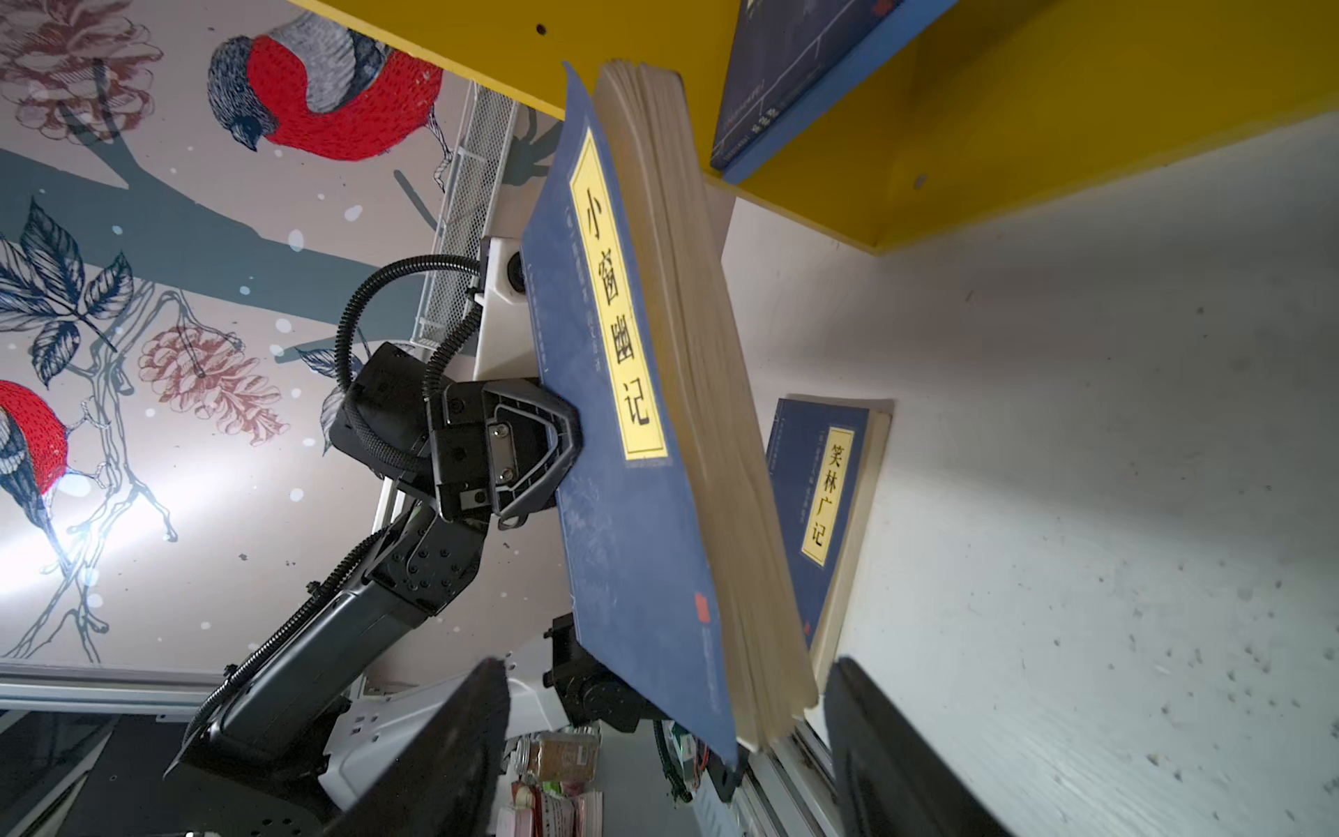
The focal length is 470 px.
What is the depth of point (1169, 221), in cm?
19.9
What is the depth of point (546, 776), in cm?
67.3
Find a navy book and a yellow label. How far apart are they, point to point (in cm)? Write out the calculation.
Navy book: at (644, 591), depth: about 16.4 cm
Yellow label: at (630, 376), depth: about 14.8 cm
Difference in the image plane: about 6.9 cm
Depth difference = 16.4 - 14.8 = 1.6 cm
Total distance = sqrt(difference in the image plane^2 + depth difference^2) = sqrt(6.9^2 + 1.6^2) = 7.1 cm
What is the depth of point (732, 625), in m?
0.129
